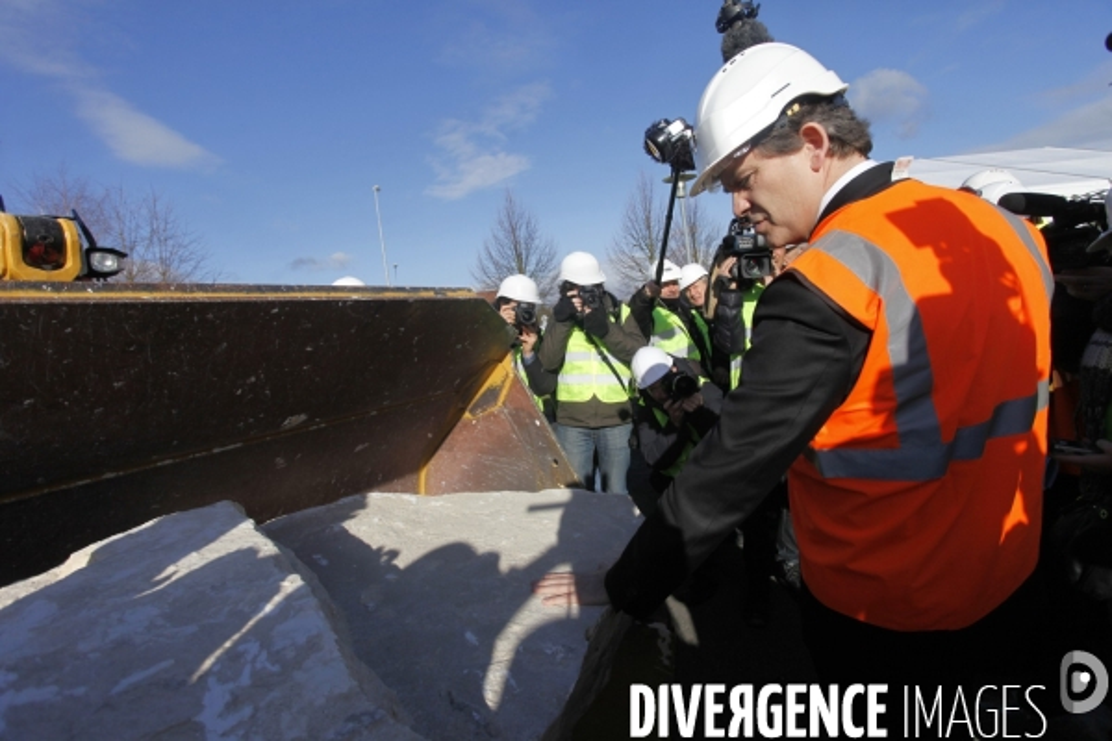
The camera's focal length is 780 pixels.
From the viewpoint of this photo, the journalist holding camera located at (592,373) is 323.6 centimeters away.
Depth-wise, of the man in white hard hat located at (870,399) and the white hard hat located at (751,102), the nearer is the man in white hard hat.
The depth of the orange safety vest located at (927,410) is 105.7 centimeters.
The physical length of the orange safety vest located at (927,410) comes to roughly 61.8 centimeters.
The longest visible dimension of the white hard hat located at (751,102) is 29.1 centimeters.
